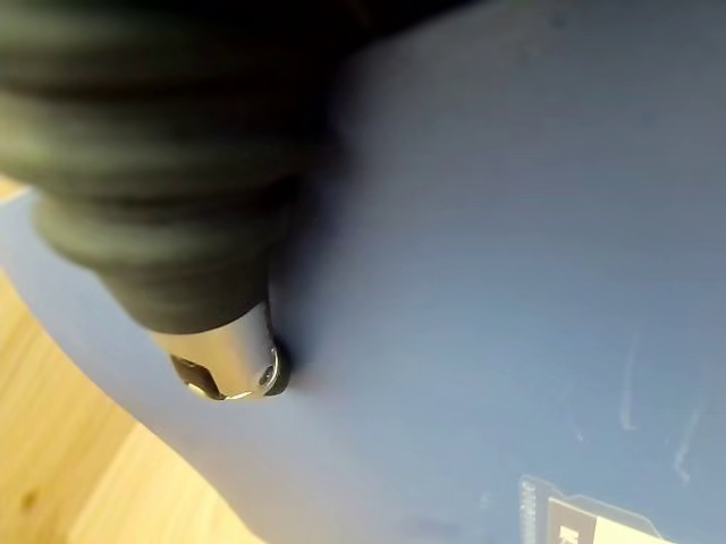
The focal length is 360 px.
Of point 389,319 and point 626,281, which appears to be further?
point 389,319

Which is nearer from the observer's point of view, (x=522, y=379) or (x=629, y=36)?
(x=629, y=36)

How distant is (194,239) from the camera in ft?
0.21

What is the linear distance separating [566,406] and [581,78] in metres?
0.06

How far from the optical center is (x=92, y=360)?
16.9 centimetres

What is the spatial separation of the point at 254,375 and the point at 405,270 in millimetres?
51

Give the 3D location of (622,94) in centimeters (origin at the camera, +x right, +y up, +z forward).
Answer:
(4.6, 3.2, 5.9)

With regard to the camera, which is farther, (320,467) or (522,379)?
(320,467)

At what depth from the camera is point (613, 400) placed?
0.07 metres

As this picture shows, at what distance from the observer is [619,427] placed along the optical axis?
7.5 centimetres

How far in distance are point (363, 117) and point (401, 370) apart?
5.9cm

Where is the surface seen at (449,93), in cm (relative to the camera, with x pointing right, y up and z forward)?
(1.9, 3.5, 6.4)

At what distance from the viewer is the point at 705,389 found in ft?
0.21

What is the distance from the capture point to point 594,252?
6.4 cm

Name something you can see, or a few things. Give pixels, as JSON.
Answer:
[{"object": "folder", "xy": [489, 283]}]

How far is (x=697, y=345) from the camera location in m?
0.06

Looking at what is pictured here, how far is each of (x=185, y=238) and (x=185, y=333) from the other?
2.7cm

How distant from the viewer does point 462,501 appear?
0.12 m
